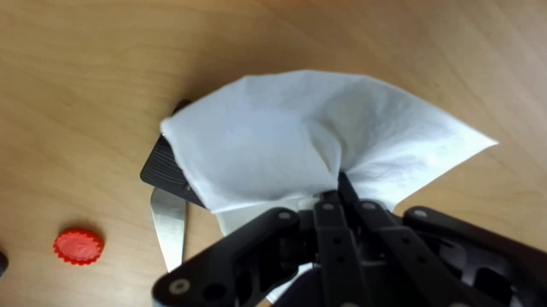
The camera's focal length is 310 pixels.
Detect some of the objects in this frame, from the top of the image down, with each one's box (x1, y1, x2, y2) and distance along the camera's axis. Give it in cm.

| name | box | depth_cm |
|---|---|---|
| silver knife | [150, 188, 187, 272] | 22.6 |
| red bottle cap | [53, 229, 104, 266] | 22.8 |
| black plastic object | [0, 252, 9, 277] | 23.1 |

